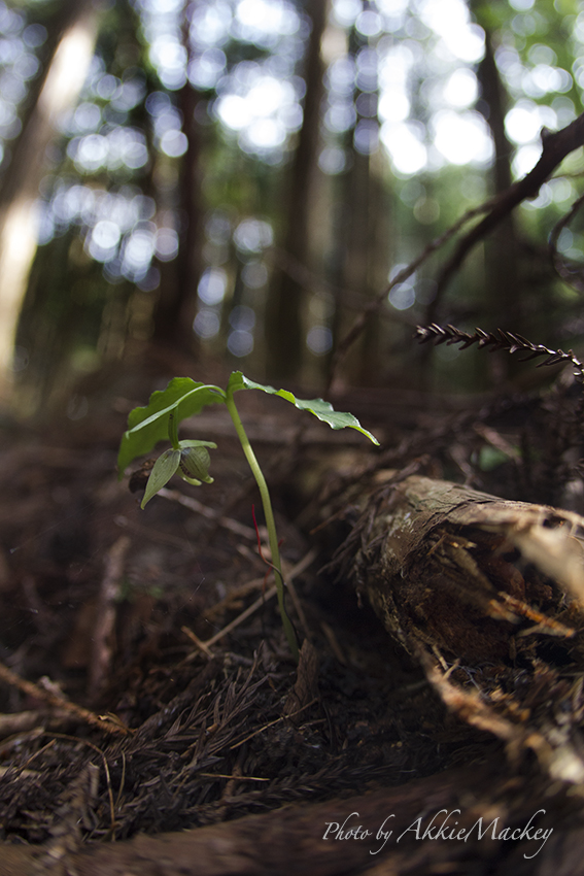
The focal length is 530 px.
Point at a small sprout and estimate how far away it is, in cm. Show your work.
Position in the image: (198, 453)
Edge pixels: (150, 398), (297, 643)
Apparent size = √((297 − 150)² + (643 − 398)²) = 286 px
Real size ≈ 8.6 cm
Depth = focal length × real size / apparent size = 530 × 8.6 / 286 = 15.9 cm
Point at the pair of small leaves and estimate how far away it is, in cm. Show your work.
Position in the image: (196, 400)
Edge pixels: (128, 420), (354, 416)
Apparent size = √((354 − 128)² + (420 − 416)²) = 226 px
Real size ≈ 7.0 cm
Depth = focal length × real size / apparent size = 530 × 7.0 / 226 = 16.4 cm
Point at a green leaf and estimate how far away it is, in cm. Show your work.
Position in the image: (303, 404)
Edge pixels: (230, 377), (378, 441)
Apparent size = √((378 − 230)² + (441 − 377)²) = 161 px
Real size ≈ 4.6 cm
Depth = focal length × real size / apparent size = 530 × 4.6 / 161 = 15.1 cm
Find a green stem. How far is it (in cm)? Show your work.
Position in the image: (267, 515)
Edge pixels: (232, 392), (296, 660)
Apparent size = √((296 − 232)² + (660 − 392)²) = 276 px
Real size ≈ 8.0 cm
Depth = focal length × real size / apparent size = 530 × 8.0 / 276 = 15.4 cm
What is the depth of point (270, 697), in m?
0.15
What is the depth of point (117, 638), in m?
0.21
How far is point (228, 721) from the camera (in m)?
0.14
